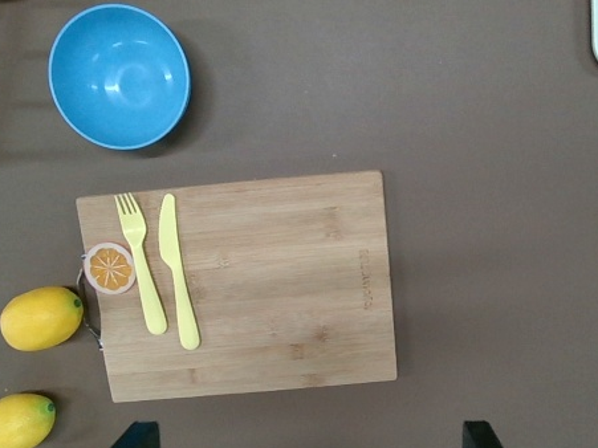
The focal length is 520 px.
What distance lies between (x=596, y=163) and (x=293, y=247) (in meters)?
0.342

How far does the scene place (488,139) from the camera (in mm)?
540

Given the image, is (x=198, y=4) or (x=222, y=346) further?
(x=222, y=346)

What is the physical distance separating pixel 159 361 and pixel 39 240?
189 millimetres

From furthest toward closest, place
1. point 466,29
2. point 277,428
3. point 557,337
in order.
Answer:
point 277,428
point 557,337
point 466,29

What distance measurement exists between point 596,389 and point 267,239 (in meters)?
0.420

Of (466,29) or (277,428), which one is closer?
(466,29)

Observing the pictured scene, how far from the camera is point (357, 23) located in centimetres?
53.6

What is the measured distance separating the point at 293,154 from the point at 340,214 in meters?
0.082

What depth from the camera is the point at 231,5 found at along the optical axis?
1.786 feet

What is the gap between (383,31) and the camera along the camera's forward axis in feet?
1.754

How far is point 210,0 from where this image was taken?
546 mm

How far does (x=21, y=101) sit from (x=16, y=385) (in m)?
0.324

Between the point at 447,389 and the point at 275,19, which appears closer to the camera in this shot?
the point at 275,19

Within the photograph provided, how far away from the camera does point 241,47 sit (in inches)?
21.62

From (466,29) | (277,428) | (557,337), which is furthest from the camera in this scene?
(277,428)

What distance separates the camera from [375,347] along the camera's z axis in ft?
1.861

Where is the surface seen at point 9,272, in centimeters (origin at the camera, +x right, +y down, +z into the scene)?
(-32.4, 5.5, 60.4)

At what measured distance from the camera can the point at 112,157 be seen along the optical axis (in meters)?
0.576

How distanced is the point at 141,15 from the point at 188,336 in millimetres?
332

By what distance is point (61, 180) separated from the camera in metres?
0.584

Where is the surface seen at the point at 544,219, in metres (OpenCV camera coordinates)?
(0.271, -0.005, 0.546)

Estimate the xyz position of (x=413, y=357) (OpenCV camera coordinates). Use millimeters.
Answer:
(131, 153, 578)
